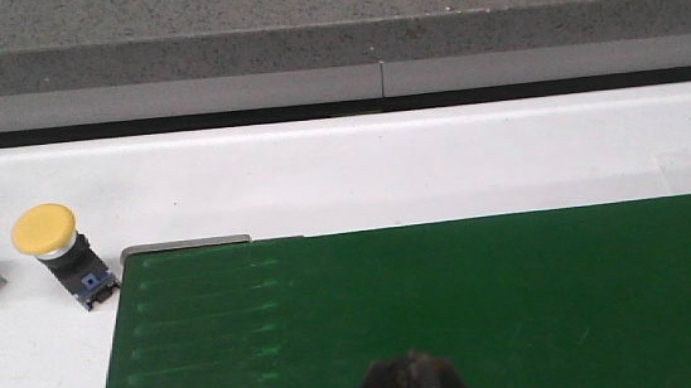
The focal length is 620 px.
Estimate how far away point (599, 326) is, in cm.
34.5
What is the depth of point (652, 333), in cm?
34.2
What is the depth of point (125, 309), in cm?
36.4
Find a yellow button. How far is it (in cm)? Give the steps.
Location: (43, 231)
Edges: (13, 229), (75, 229)
Span in pixels = 75 − 13 = 62 px
Actual span ≈ 3.8 cm
Distance = focal length × actual span ÷ span in pixels = 620 × 3.8 ÷ 62 = 38.0 cm
